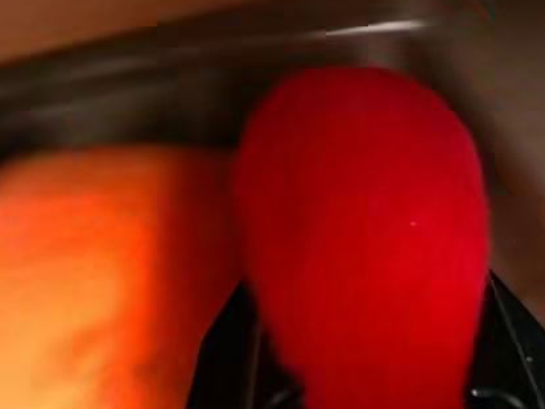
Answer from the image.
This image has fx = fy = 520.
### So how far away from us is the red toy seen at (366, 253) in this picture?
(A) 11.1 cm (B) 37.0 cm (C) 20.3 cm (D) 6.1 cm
D

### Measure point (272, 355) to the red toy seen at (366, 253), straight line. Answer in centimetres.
1.7 cm

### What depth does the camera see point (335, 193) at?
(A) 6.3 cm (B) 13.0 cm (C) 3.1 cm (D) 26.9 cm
A

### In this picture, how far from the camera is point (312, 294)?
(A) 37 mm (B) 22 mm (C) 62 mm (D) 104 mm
C

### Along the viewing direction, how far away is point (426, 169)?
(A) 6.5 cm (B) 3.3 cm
A

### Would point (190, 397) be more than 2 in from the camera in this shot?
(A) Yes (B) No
A

